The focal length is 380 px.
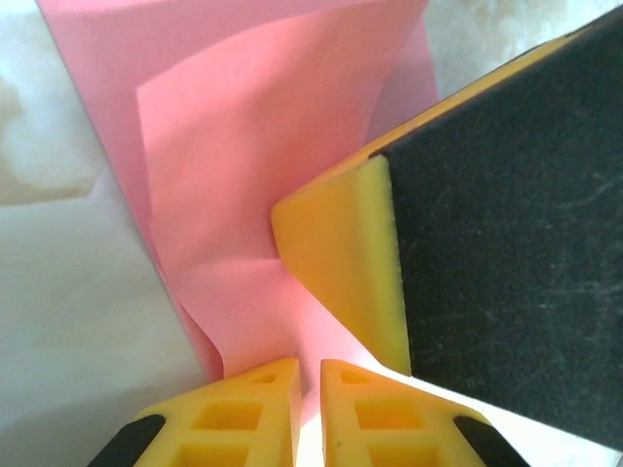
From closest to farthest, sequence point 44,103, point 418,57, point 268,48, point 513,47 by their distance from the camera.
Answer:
1. point 44,103
2. point 268,48
3. point 418,57
4. point 513,47

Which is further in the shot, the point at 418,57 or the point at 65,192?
the point at 418,57

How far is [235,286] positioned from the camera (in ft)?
0.28

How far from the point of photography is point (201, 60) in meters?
0.08

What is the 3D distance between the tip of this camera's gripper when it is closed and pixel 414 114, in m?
0.08

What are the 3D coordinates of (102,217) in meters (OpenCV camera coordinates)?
(-0.036, -0.003, 0.068)

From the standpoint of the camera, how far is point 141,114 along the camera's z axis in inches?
2.77

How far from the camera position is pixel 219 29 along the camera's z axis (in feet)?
0.25

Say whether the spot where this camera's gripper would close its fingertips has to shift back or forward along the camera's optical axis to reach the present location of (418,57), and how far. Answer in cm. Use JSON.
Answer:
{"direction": "forward", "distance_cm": 1.7}

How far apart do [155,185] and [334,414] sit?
53mm

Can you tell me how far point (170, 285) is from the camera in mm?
76

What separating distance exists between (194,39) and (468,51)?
0.09 m

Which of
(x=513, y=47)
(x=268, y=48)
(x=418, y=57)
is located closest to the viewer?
(x=268, y=48)

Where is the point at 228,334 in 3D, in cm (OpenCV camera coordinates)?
(-1.7, 2.1, 8.4)

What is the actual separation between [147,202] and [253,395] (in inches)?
1.63

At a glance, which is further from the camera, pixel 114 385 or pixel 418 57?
pixel 418 57

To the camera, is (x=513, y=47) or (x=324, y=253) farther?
(x=513, y=47)

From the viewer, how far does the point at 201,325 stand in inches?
3.17

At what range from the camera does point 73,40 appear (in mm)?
63

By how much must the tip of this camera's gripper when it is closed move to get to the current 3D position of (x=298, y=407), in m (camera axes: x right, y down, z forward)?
(-0.002, 0.005, -0.007)

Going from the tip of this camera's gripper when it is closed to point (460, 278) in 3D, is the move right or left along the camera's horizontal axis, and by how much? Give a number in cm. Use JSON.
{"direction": "right", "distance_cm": 1.8}

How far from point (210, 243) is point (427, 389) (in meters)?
0.09

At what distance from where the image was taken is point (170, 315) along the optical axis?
77 mm

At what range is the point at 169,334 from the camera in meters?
0.08

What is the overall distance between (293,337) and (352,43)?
7.5 cm

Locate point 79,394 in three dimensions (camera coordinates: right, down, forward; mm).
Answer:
(-41, 29, 69)

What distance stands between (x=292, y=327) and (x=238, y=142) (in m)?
0.04
